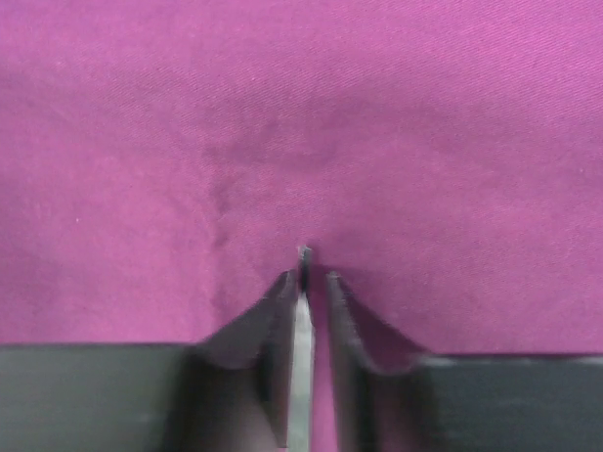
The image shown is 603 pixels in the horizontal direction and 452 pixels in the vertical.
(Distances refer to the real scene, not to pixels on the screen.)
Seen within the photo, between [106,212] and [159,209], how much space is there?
0.084 ft

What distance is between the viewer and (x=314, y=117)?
132mm

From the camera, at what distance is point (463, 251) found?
0.137 m

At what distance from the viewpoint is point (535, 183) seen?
0.408ft

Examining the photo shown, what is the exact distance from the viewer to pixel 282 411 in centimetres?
8.3

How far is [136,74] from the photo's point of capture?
13.9cm

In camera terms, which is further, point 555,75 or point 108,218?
point 108,218

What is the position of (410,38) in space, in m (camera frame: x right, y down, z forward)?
(0.034, -0.058, 0.118)

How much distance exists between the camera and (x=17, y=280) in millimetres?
188

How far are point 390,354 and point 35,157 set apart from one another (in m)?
0.164

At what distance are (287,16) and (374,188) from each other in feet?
0.205

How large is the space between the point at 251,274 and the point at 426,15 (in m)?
0.111

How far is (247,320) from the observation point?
94mm

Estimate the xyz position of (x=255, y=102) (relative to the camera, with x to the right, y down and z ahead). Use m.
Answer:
(-0.016, -0.043, 0.134)

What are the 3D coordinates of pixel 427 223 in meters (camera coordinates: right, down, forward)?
(0.045, -0.001, 0.137)

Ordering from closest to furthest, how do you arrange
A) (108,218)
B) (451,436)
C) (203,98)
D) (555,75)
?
(451,436), (555,75), (203,98), (108,218)

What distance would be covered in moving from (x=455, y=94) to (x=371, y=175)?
0.121ft

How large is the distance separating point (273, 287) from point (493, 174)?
82 millimetres

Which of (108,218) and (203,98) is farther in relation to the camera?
(108,218)

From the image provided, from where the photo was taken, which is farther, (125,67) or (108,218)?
(108,218)

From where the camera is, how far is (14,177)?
6.58 inches

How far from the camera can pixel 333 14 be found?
0.120m

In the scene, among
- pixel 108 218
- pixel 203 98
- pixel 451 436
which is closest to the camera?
pixel 451 436
